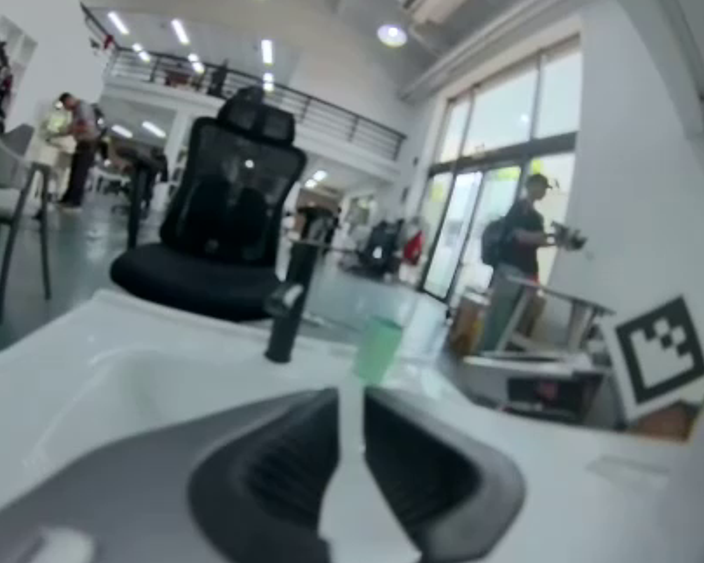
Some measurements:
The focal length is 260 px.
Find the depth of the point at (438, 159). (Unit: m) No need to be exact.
5.06 m
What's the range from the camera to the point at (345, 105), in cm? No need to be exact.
522 cm
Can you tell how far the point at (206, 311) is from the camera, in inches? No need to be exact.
23 in
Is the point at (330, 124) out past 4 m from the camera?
Yes
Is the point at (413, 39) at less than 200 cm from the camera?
No
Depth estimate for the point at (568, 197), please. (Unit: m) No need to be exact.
2.17 m
